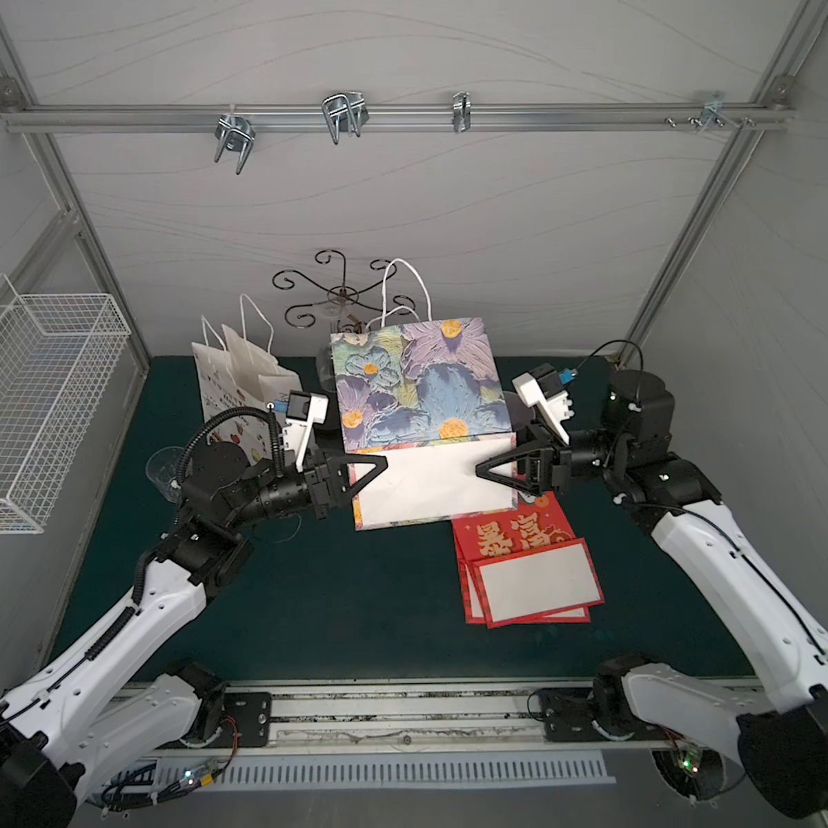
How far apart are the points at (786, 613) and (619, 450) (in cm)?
20.0
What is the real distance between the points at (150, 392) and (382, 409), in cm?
77.9
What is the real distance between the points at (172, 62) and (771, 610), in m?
1.030
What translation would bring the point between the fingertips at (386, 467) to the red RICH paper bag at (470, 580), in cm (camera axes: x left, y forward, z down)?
-15.5, 24.6, 22.6
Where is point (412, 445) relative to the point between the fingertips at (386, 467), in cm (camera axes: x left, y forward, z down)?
-3.1, -0.3, -2.8
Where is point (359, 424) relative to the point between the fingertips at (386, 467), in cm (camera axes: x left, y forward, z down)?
3.4, -0.2, -5.3
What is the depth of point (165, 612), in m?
0.495
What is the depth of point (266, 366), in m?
0.902
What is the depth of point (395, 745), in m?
0.733
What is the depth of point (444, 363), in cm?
65.7
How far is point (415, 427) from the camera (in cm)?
62.6
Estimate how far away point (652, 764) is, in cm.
71.6
